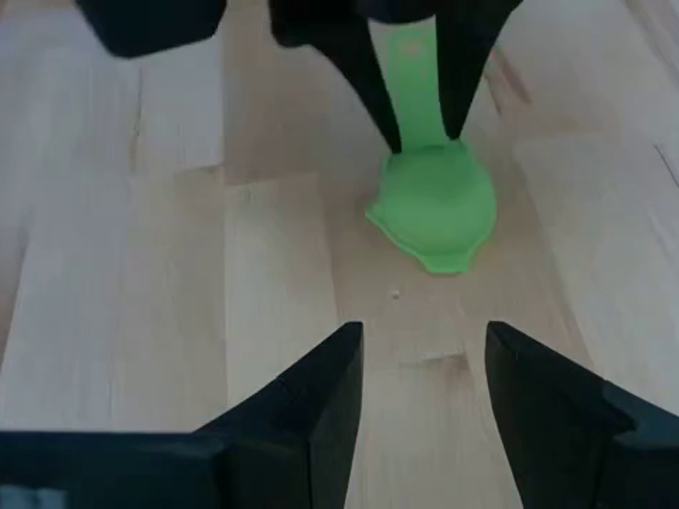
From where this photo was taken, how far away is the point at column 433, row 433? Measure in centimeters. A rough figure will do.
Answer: about 17 centimeters
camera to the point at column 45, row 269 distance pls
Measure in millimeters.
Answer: about 221 millimeters
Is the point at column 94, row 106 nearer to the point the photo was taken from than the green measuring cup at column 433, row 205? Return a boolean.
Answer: false
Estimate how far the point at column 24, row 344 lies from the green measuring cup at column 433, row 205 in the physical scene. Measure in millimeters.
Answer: about 182 millimeters
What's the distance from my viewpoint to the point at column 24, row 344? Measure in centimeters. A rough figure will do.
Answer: about 20 centimeters
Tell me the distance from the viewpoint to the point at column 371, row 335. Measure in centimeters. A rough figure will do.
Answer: about 19 centimeters
